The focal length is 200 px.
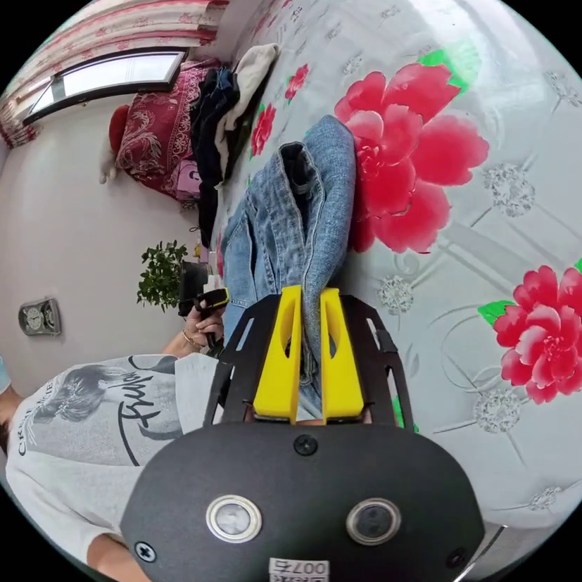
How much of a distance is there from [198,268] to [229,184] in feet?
1.975

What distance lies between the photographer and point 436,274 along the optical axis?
0.397 ft

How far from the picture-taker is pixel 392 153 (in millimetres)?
136

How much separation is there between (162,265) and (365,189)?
4.143 feet

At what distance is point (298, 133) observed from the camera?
0.270 m

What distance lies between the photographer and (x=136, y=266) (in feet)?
4.183

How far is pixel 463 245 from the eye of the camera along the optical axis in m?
0.100

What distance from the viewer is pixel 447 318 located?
0.378 ft

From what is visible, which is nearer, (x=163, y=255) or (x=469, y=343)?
(x=469, y=343)

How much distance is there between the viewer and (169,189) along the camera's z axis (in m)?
1.294

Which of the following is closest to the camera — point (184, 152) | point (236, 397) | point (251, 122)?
point (236, 397)

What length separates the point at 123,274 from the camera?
1.207 meters

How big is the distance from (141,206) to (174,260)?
762mm

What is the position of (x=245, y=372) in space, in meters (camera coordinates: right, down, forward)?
(-0.018, 0.032, 0.072)

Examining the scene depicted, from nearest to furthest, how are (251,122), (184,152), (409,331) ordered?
(409,331), (251,122), (184,152)

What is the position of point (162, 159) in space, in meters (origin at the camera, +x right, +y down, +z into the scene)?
(-0.891, -0.901, 1.011)

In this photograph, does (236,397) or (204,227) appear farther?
(204,227)

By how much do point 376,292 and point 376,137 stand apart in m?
0.151

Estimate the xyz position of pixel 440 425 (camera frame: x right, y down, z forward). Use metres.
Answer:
(0.121, 0.109, 0.110)

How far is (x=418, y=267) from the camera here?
134 millimetres

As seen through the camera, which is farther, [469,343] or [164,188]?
[164,188]

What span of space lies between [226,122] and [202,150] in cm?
12.9

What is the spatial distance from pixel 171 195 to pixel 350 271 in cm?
179.4
